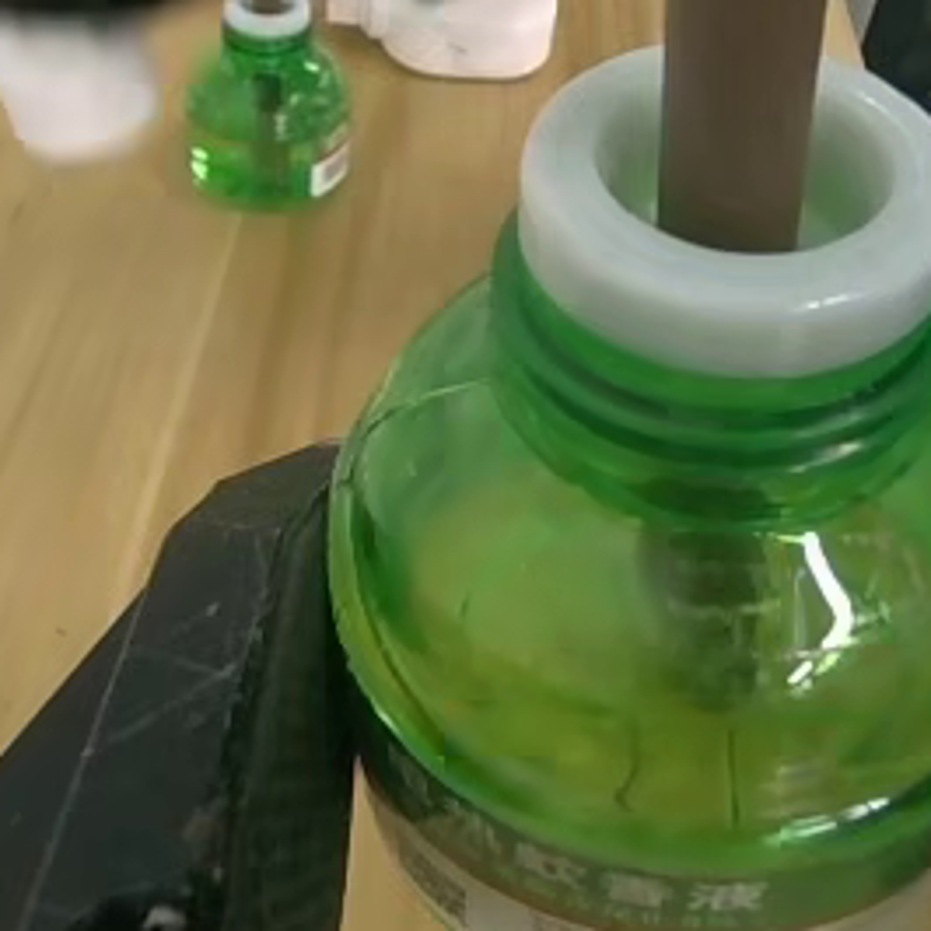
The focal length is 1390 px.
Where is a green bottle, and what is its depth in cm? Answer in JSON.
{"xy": [264, 110], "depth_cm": 35.1}
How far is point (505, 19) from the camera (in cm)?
41.7
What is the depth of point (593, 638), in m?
0.071
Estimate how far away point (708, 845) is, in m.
0.072
